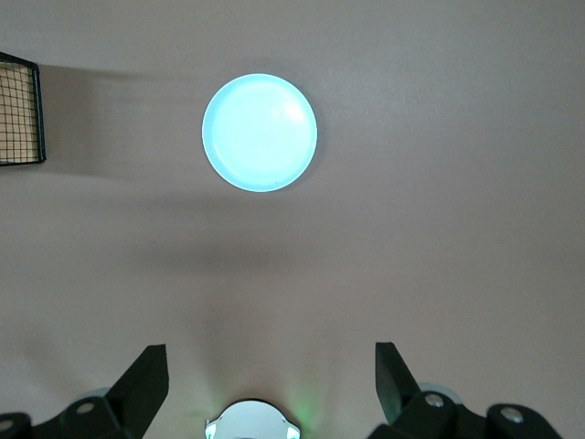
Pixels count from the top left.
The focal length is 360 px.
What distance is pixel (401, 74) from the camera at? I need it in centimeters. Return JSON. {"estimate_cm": 55.4}
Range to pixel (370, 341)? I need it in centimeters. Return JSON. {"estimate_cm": 66.3}
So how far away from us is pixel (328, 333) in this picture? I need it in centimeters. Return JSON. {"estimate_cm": 66.0}
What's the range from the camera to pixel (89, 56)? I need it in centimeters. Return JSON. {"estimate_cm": 55.7}
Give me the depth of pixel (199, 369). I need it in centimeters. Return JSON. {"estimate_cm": 68.5}
